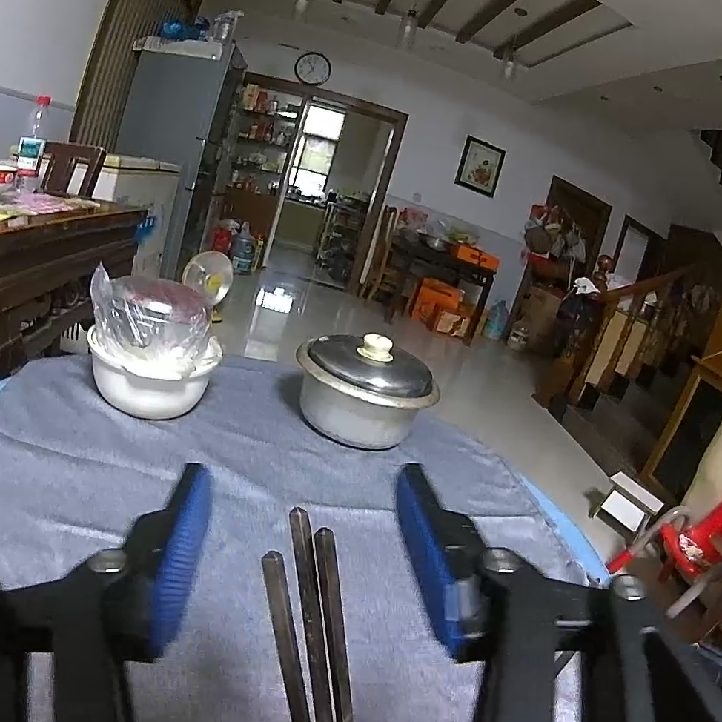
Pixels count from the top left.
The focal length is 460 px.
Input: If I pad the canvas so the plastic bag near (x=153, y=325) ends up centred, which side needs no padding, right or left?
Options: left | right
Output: right
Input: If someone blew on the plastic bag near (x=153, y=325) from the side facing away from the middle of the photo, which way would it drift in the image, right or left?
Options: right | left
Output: right
